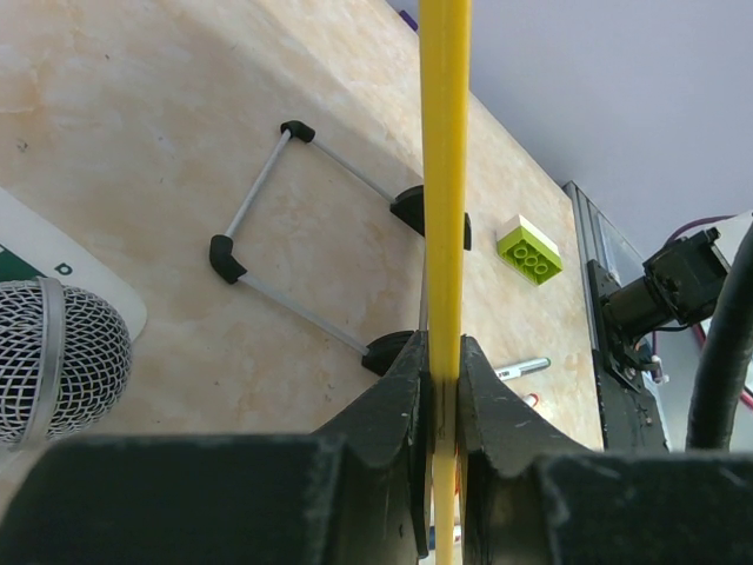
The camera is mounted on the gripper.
How far must I translate sideways so my jaws align with the microphone located at x=33, y=346? Round it. left 5 inches
